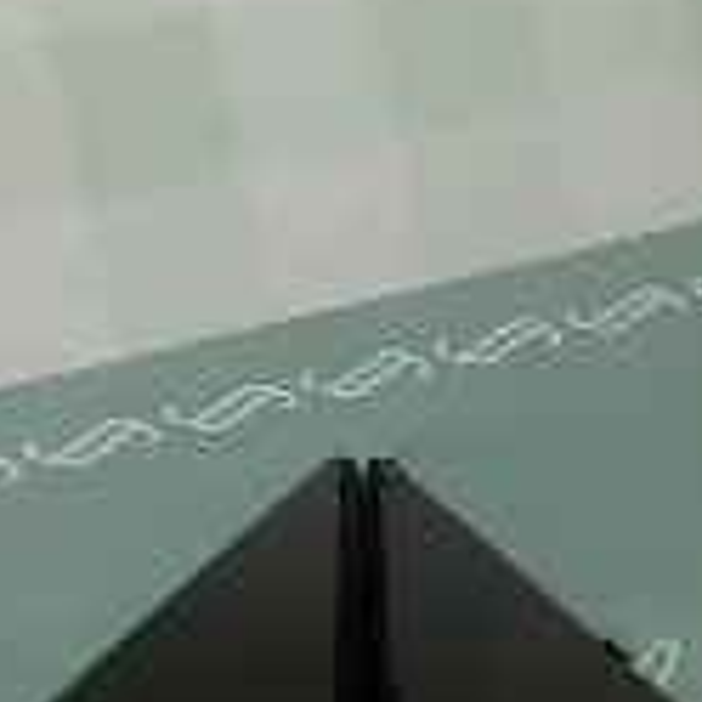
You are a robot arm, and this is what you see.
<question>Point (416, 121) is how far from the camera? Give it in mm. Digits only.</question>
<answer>329</answer>
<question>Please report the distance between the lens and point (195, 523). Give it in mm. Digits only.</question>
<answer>340</answer>
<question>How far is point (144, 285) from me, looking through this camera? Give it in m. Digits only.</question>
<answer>0.327</answer>
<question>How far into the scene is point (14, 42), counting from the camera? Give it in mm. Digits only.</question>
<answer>312</answer>
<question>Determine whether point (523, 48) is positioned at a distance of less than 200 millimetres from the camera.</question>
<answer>no</answer>
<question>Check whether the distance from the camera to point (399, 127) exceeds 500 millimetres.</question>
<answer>no</answer>
